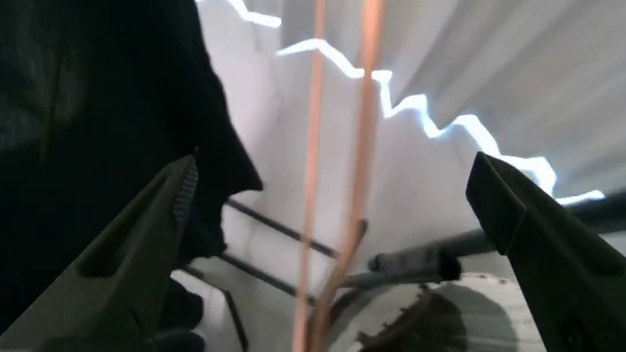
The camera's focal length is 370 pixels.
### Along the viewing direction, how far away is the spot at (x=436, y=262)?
approx. 36.6 centimeters

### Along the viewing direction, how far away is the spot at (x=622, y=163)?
approx. 100.6 centimeters

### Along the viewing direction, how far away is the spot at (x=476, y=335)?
approx. 88.0 centimeters

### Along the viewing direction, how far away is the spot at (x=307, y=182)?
approx. 113.8 centimeters

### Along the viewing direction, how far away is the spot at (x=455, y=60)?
approx. 99.7 centimeters

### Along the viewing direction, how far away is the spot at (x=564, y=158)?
approx. 110.3 centimeters

